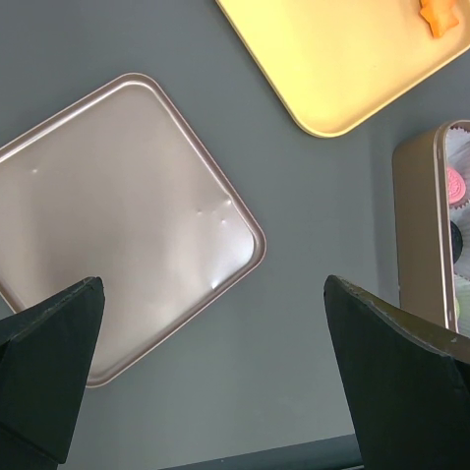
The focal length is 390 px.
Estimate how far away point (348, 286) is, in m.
0.126
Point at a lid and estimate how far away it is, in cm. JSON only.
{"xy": [102, 221], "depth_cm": 30.1}
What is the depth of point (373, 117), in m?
0.351
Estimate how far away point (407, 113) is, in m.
0.358
